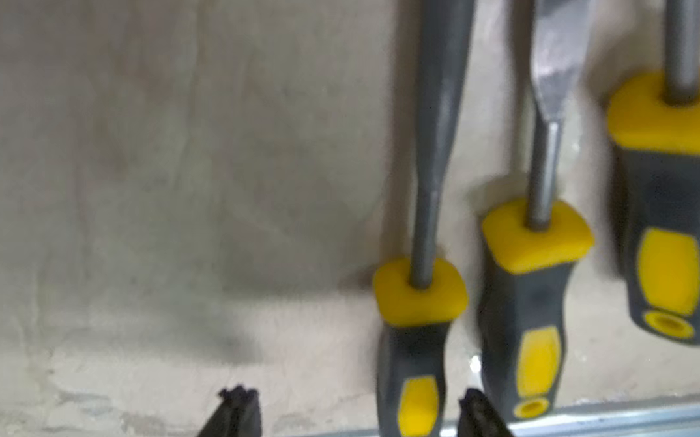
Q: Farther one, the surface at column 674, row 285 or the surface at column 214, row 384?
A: the surface at column 214, row 384
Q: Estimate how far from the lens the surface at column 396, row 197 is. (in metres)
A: roughly 0.074 m
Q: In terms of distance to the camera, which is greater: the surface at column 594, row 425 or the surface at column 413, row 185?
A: the surface at column 594, row 425
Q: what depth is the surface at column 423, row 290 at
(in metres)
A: roughly 0.080 m
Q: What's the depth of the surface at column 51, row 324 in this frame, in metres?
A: roughly 0.089 m
